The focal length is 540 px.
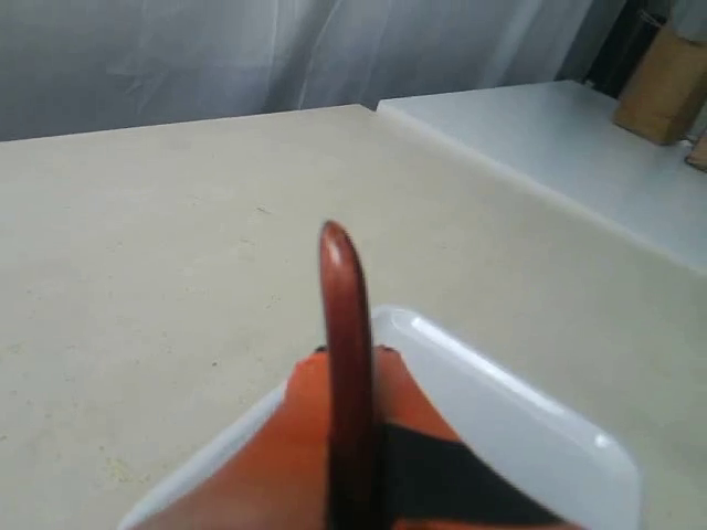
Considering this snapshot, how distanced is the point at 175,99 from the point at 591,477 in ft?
2.063

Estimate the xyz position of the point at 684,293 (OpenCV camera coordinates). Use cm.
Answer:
(38.4, 6.1, 63.5)

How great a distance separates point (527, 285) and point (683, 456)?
190 mm

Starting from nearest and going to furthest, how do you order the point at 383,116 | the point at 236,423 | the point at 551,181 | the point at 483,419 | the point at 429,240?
the point at 236,423 → the point at 483,419 → the point at 429,240 → the point at 551,181 → the point at 383,116

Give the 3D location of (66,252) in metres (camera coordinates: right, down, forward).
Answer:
(-0.188, 0.008, 0.362)

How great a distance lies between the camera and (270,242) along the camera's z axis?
1.480 ft

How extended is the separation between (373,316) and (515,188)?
47.3cm

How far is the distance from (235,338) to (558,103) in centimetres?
138.5

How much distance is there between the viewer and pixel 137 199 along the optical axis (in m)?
0.447

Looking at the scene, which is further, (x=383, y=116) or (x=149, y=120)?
(x=383, y=116)

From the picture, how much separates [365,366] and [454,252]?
0.470 metres

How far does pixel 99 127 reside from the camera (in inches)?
25.65

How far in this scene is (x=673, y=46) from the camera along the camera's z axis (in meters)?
1.397

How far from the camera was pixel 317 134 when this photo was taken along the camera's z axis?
0.726m

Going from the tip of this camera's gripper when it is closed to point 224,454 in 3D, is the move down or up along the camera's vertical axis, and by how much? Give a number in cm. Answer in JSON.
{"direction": "down", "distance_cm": 7.0}

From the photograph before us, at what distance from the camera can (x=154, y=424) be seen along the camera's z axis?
0.271m

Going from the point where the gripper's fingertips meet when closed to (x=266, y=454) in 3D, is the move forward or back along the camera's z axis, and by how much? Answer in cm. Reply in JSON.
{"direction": "back", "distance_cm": 4.4}

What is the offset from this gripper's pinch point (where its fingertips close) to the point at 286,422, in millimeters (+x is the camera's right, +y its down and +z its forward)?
(-12, -4, -36)

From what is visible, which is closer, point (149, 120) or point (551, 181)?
point (149, 120)

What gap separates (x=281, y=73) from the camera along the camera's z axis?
0.845 m

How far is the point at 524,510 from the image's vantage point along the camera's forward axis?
0.206 ft

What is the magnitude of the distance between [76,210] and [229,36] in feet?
1.350

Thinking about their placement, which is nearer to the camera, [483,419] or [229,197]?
[483,419]

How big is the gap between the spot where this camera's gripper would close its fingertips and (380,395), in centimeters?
2.8

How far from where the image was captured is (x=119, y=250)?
15.04 inches

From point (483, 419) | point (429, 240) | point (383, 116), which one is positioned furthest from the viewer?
point (383, 116)

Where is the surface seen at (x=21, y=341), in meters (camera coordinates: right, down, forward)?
(-0.174, 0.053, 0.289)
